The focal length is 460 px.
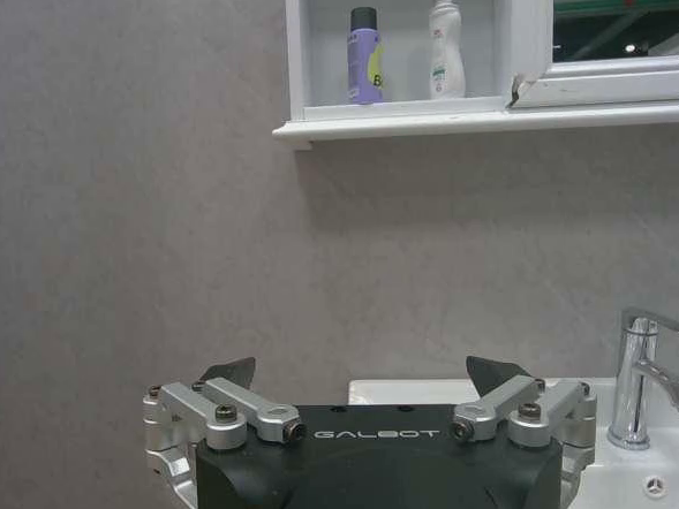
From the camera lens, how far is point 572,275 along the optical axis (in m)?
0.66

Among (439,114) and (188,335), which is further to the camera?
(188,335)

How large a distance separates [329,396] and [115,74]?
1.975 feet

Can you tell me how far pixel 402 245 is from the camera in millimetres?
677

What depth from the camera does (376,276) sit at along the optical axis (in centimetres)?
68.7

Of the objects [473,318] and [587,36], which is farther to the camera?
[473,318]

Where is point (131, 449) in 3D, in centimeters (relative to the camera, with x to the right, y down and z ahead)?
(-35.5, 33.4, 75.9)

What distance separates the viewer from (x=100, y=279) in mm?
727

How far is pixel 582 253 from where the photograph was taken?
0.65 metres

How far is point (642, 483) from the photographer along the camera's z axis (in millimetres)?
559

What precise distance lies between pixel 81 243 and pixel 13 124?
0.21 metres

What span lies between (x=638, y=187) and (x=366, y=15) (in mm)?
446

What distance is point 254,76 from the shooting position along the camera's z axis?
0.67 m

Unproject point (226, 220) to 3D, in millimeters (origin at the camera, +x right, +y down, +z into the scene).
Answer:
(-175, -53, 700)

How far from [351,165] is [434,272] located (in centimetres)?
20.2

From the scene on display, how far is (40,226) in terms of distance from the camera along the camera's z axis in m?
0.73

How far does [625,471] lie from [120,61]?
2.987 feet

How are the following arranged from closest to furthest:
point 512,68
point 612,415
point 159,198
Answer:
point 512,68 < point 612,415 < point 159,198

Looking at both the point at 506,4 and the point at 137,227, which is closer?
the point at 506,4

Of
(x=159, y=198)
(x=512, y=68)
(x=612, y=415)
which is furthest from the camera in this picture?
(x=159, y=198)

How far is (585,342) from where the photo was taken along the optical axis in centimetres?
66.8

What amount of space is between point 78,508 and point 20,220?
0.51 meters

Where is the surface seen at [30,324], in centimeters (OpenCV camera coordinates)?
(-51.8, 11.7, 74.6)
